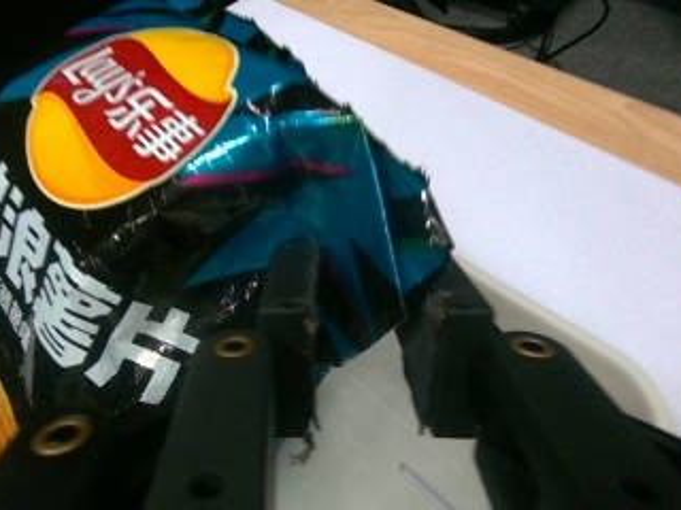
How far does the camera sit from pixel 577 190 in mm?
256

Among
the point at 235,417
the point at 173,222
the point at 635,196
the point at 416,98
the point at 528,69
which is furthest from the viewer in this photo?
the point at 528,69

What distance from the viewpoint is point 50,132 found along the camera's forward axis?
10.4cm

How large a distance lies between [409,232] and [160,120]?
58 mm

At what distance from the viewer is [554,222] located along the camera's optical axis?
24.6 cm

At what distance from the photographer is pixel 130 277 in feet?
0.300

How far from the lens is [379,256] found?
9.9 cm

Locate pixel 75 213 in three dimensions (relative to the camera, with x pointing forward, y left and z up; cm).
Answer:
(9.4, 5.6, 0.9)

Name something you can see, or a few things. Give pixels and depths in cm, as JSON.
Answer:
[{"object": "bag", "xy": [181, 179], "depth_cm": 9.0}, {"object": "tray", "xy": [371, 447], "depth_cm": 18.7}]

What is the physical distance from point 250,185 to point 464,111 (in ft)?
0.785

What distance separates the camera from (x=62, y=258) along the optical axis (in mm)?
93

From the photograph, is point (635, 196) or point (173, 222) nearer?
point (173, 222)

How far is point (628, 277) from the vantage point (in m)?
0.225

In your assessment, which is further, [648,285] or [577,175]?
[577,175]

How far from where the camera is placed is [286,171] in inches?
3.73

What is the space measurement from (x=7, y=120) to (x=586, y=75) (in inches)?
56.43

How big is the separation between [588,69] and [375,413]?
4.533 ft

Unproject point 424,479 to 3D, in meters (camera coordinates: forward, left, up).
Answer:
(0.178, -0.032, -0.086)
